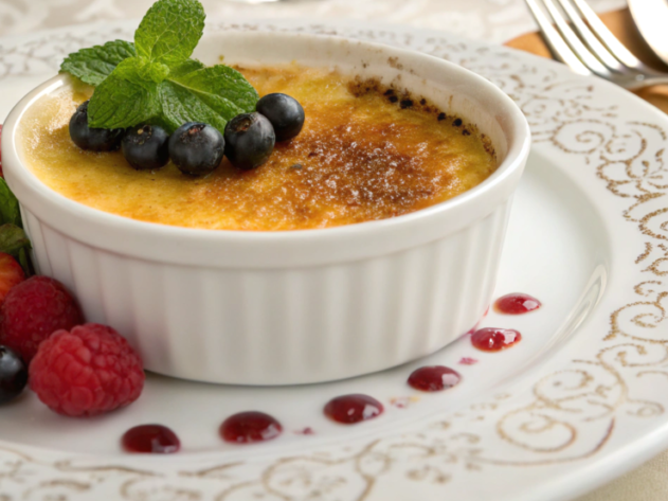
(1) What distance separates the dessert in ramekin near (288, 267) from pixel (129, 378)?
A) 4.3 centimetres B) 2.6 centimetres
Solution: A
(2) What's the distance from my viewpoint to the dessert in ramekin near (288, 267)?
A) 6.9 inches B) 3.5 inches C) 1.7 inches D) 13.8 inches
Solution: D
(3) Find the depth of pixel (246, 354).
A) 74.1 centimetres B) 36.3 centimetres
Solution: B
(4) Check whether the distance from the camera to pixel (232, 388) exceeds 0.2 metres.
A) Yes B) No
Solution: A
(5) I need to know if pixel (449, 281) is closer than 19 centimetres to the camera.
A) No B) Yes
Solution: A
